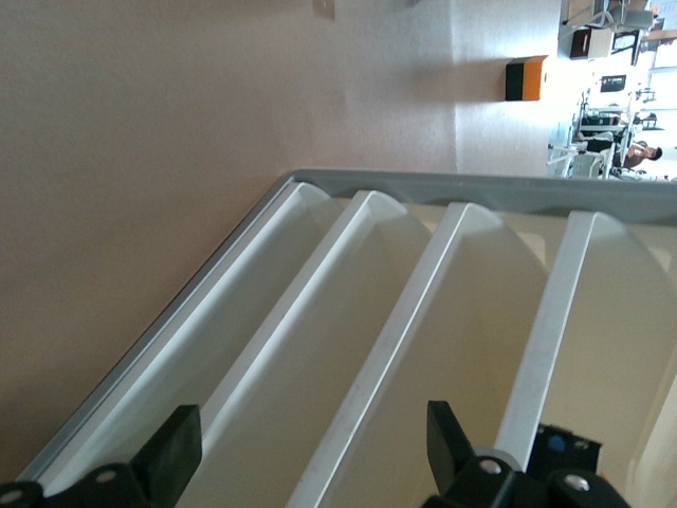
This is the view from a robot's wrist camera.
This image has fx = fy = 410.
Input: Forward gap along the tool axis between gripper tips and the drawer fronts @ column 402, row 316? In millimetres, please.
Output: 48 millimetres.
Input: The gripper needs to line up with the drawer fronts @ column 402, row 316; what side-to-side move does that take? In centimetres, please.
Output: About 4.1 centimetres to the right.
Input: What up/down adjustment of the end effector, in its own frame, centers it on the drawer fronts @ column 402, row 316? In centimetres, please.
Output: The gripper should go 2.8 centimetres up.
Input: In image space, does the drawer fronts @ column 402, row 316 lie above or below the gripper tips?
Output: The drawer fronts @ column 402, row 316 appears above the gripper tips in the picture.
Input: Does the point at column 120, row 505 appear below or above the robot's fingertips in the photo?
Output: The point at column 120, row 505 appears below the robot's fingertips in the photo.
